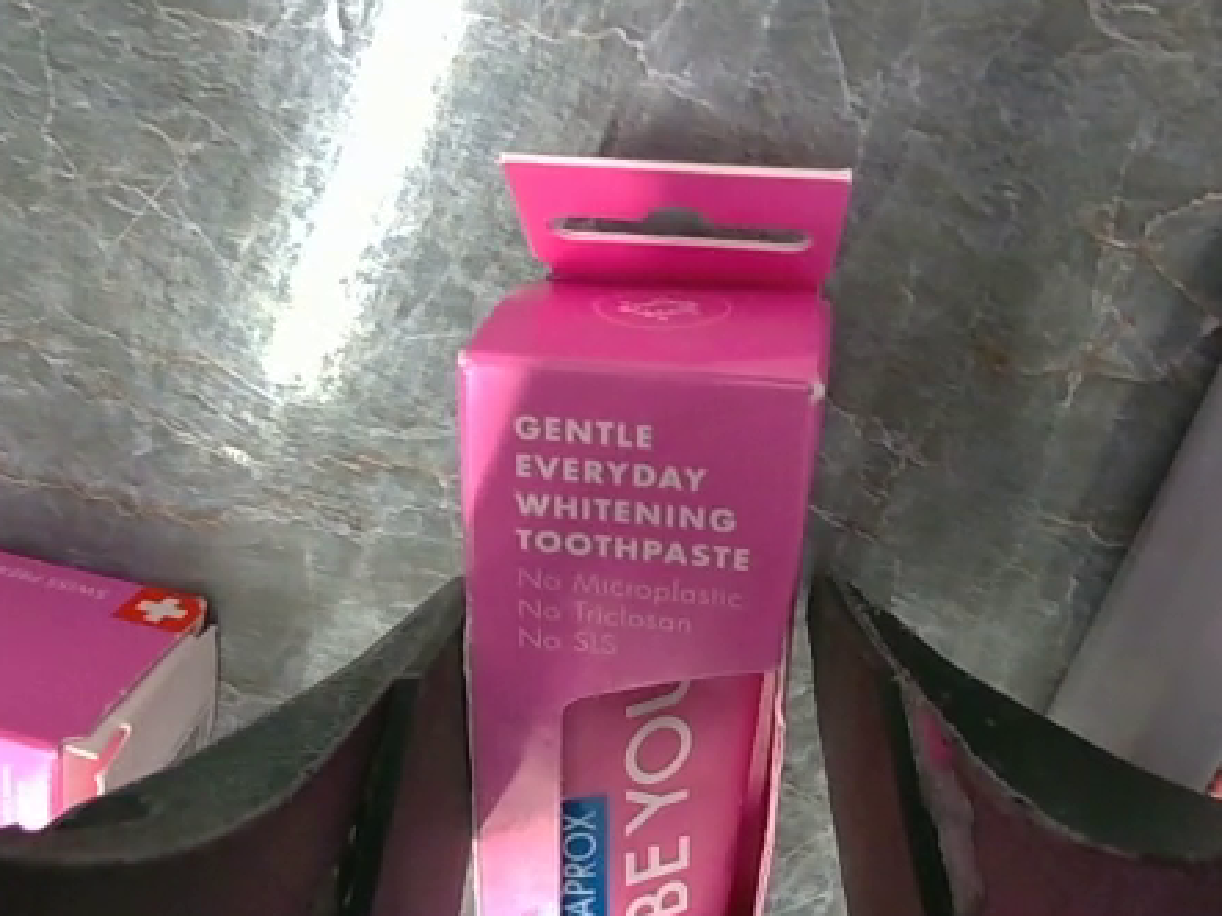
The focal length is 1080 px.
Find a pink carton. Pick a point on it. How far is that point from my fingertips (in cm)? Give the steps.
Where the fingertips would meet: pixel (651, 603), depth ≈ 14.9 cm
Pink carton: pixel (644, 393), depth ≈ 10.8 cm
Ahead = object depth - fingertip depth = 10.8 - 14.9 = -4.1 cm
Right of the fingertips ≈ 0.0 cm
Down from the fingertips ≈ -2.7 cm
Straight-line distance = sqrt(ahead^2 + right^2 + down^2) = sqrt((-4.1)^2 + 0.0^2 + (-2.7)^2) = 4.9 cm
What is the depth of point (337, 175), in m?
0.136
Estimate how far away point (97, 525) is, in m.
0.161
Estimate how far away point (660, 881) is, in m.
0.132
